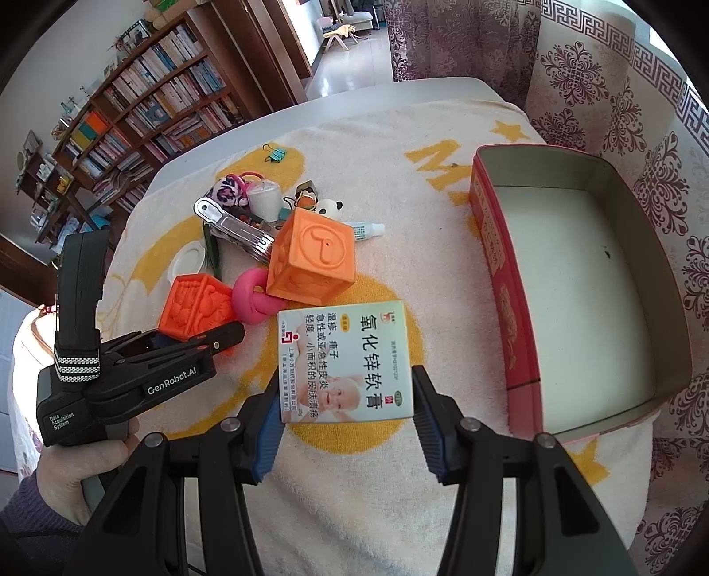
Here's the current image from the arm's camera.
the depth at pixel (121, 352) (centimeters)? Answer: 15.3 cm
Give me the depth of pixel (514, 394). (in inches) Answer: 6.1 in
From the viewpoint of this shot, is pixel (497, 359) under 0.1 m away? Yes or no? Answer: No
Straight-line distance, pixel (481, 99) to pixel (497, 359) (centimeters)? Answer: 41.9 cm
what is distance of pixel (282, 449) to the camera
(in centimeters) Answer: 19.4 cm
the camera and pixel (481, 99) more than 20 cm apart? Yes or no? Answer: Yes
